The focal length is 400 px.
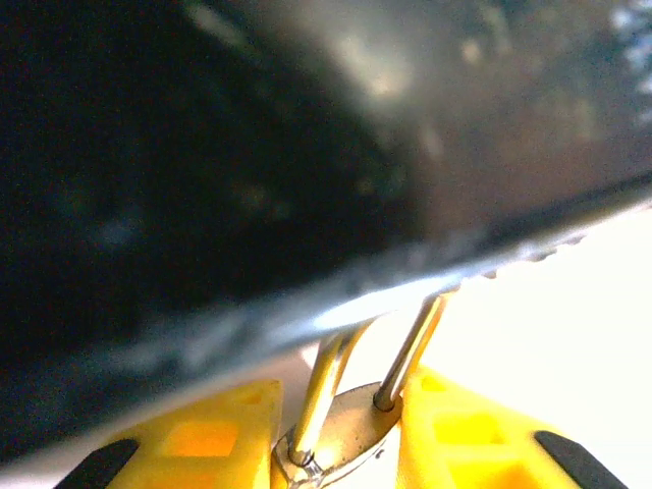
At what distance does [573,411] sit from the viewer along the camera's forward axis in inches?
5.68

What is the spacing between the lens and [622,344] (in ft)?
0.526

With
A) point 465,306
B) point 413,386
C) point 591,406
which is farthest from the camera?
point 591,406

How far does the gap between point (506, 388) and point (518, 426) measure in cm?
7.4

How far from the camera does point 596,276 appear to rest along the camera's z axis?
0.157 m

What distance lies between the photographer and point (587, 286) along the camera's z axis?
0.154 metres

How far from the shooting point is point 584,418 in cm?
14.7

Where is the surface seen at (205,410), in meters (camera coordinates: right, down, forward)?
(-0.022, 0.031, 0.073)

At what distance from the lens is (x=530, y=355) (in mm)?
138

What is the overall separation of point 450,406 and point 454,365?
53 mm

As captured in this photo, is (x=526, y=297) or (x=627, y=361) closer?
(x=526, y=297)

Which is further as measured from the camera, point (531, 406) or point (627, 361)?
point (627, 361)

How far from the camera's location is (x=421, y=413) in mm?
70

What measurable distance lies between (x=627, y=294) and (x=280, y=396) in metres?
0.159

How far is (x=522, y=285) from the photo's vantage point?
13.9 cm

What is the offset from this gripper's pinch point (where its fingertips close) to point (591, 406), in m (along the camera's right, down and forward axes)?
(0.098, 0.026, 0.055)

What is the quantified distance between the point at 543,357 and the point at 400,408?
0.089 metres

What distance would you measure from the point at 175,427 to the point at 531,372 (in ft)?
0.392

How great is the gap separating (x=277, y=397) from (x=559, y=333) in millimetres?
115

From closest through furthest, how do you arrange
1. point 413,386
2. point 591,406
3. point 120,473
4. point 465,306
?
1. point 120,473
2. point 413,386
3. point 465,306
4. point 591,406

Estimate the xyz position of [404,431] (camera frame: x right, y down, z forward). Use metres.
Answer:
(0.013, 0.031, 0.066)

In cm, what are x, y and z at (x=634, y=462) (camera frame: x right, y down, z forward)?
(12.0, 8.5, 15.6)

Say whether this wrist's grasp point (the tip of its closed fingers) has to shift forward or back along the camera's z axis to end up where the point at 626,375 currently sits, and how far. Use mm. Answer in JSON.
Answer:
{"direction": "forward", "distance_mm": 66}

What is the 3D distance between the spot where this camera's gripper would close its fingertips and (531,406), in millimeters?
83

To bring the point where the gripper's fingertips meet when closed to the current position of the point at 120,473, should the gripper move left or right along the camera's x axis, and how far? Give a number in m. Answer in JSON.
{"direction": "left", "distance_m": 0.030}

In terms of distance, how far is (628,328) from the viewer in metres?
0.163

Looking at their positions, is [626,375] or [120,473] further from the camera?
[626,375]
